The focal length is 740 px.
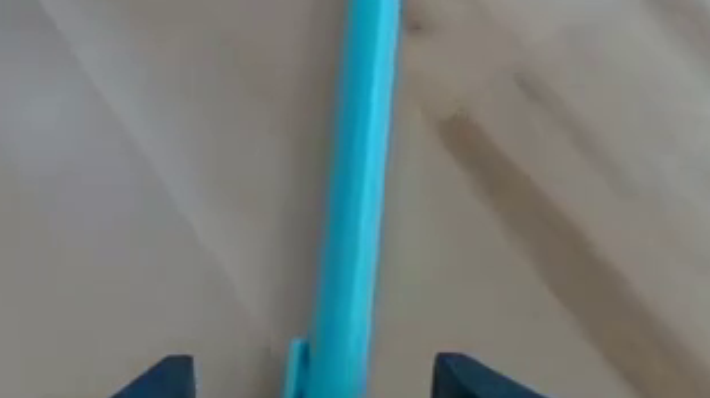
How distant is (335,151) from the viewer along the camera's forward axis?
12.6 cm

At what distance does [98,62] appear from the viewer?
0.427ft

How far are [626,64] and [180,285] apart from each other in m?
0.083

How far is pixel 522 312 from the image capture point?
122 mm

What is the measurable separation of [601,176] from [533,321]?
0.088 ft

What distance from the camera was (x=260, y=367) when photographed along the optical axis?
0.388 feet

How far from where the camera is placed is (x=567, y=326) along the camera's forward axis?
0.122 m

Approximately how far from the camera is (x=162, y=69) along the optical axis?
130mm

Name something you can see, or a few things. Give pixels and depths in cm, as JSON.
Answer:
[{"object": "light blue pen", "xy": [351, 237], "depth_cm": 12.1}]

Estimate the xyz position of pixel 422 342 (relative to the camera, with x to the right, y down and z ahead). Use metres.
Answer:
(0.011, 0.023, 0.120)

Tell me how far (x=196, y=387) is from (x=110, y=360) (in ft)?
0.051

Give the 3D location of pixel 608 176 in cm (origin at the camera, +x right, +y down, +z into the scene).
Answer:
(4.1, -0.3, 12.8)

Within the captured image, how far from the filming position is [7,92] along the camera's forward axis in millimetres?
128

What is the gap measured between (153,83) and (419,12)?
0.048 meters

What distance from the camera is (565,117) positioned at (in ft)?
0.427
